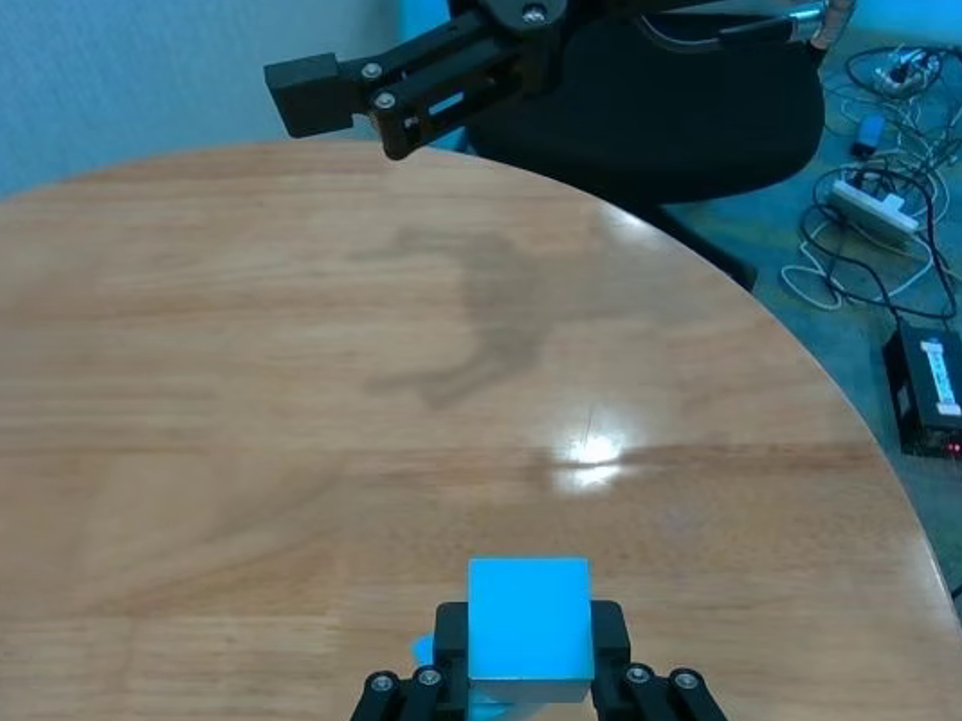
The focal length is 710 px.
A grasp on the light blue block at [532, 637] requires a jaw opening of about 2.8 cm.
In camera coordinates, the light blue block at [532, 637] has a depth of 16.4 cm.
